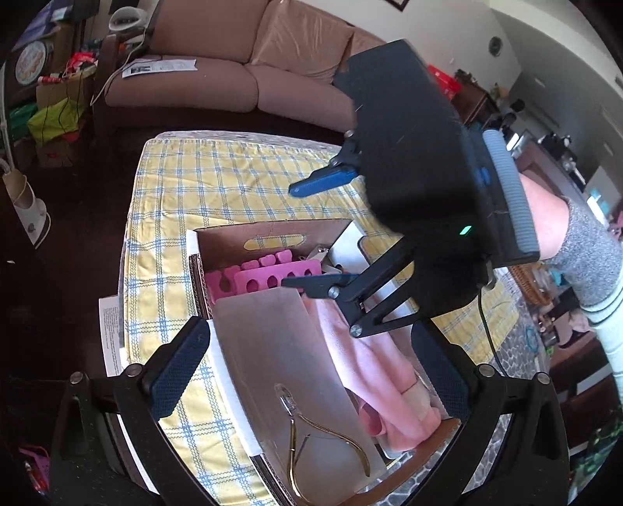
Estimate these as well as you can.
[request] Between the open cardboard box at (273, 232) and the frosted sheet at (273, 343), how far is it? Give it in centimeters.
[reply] 10.7 centimeters
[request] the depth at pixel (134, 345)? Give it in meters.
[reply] 0.151 meters
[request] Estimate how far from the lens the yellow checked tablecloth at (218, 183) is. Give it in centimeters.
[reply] 30.9 centimeters
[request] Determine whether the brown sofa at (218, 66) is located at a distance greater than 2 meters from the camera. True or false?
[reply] False
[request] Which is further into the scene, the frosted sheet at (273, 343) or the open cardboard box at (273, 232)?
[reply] The open cardboard box
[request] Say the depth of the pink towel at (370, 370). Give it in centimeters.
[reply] 16.3 centimeters
